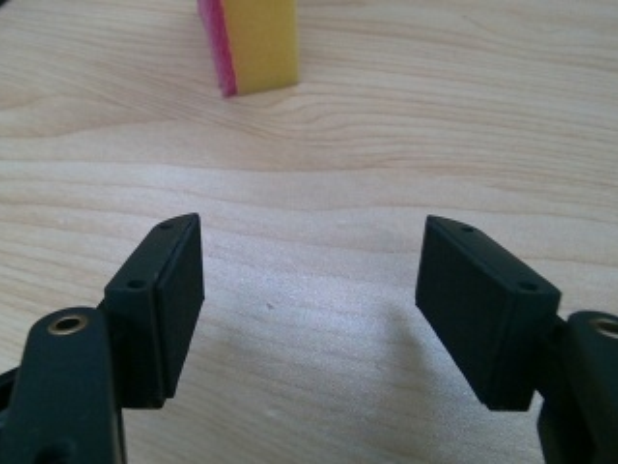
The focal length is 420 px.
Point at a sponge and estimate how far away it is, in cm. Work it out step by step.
Pixel: (248, 24)
Endpoints: (211, 48), (296, 48)
Size in the image = 296 − 211 = 85 px
Physical size ≈ 3.1 cm
Distance = focal length × physical size / size in the image = 420 × 3.1 / 85 = 15.3 cm
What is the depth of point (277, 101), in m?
0.164
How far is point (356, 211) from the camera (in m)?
0.136
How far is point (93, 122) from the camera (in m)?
0.163
